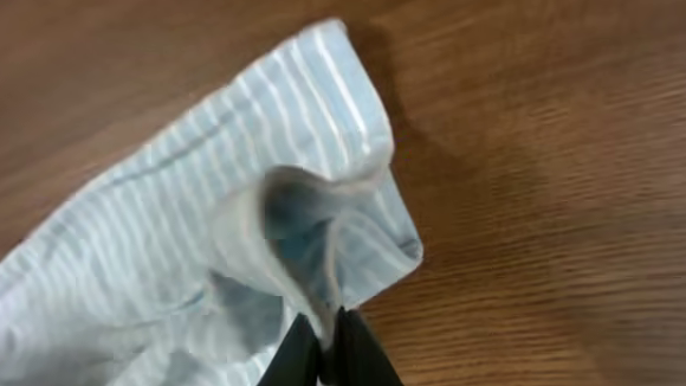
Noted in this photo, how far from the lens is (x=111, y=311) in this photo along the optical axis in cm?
20.8

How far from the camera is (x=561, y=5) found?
130 mm

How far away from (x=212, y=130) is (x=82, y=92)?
0.085m

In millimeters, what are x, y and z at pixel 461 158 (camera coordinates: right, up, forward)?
(45, 13, 144)

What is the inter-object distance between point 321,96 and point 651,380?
0.514ft

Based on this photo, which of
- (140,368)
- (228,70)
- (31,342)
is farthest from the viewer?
(31,342)

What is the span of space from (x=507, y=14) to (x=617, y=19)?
3.4cm

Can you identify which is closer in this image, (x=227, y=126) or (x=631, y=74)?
(x=631, y=74)

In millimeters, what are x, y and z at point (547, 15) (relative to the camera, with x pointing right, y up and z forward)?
(71, 61, 132)

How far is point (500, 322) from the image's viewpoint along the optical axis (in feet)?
0.472

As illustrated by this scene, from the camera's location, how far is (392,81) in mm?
150

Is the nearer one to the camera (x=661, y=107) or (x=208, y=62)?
(x=661, y=107)

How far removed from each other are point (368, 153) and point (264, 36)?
0.070m

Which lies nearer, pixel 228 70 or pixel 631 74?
pixel 631 74

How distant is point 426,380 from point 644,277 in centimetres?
8.6

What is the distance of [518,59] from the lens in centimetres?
13.6

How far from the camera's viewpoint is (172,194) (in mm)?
191

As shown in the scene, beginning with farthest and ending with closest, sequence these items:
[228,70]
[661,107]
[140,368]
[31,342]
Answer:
[31,342] > [140,368] > [228,70] > [661,107]

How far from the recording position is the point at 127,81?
19.1 cm

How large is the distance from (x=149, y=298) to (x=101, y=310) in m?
0.036

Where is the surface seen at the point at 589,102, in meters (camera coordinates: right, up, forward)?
(0.084, 0.031, 0.130)

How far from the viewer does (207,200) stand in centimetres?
18.6

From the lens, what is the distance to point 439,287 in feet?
0.491
